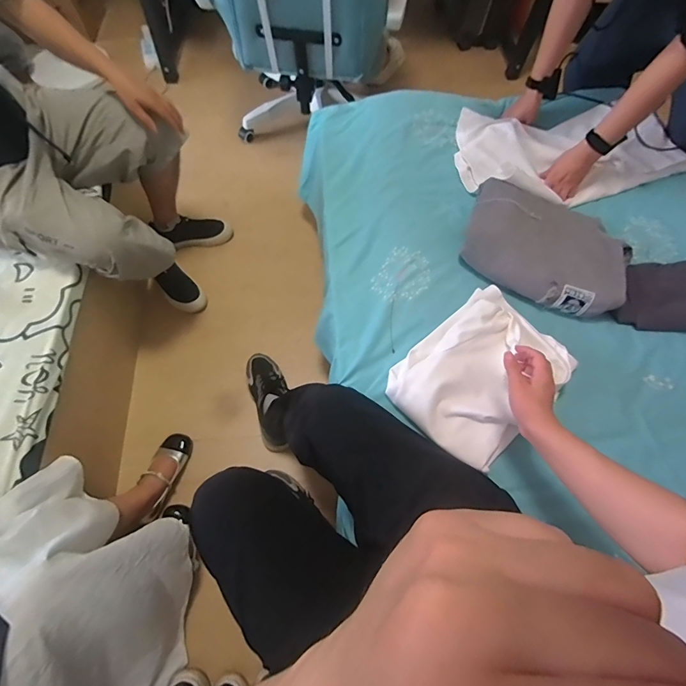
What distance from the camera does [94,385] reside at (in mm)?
1110

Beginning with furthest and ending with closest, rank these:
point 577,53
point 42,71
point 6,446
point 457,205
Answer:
point 42,71, point 577,53, point 457,205, point 6,446

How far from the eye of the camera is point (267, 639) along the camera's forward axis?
0.497m

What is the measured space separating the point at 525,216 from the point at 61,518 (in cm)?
110.3

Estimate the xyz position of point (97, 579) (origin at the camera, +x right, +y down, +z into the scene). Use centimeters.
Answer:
(-40.2, 38.8, 61.8)

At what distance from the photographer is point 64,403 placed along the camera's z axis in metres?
1.039

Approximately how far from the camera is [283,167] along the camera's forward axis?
165.8cm

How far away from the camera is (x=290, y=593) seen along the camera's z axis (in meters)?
0.529

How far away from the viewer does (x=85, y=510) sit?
729mm

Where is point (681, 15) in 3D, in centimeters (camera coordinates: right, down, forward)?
(82.9, -80.2, 92.5)

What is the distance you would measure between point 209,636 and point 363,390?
723mm

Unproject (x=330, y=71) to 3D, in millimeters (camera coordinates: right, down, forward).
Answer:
(-44, -965, 1340)

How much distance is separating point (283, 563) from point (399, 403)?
33.6 cm

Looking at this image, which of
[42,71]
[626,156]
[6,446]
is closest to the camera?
[6,446]

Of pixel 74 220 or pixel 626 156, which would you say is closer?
pixel 74 220

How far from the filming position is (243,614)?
1.676 ft

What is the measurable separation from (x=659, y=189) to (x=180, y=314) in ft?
4.891

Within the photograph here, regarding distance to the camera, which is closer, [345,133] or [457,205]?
[457,205]

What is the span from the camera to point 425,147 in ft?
3.479

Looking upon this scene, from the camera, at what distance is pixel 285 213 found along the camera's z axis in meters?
1.486

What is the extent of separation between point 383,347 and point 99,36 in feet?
8.267

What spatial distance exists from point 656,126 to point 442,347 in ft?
3.543
